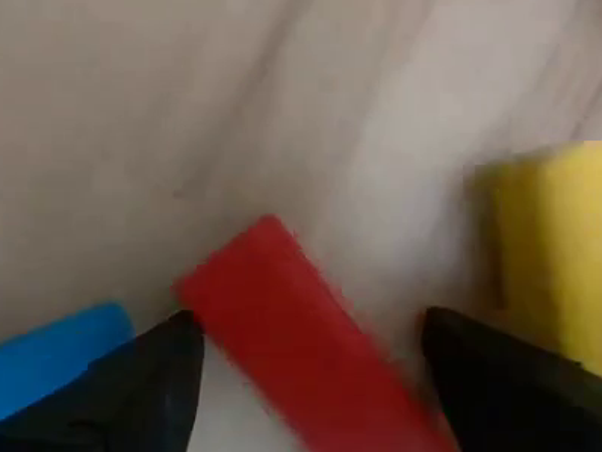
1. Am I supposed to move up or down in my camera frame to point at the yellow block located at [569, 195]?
Up
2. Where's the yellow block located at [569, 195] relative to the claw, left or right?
Right
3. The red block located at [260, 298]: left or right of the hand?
Left
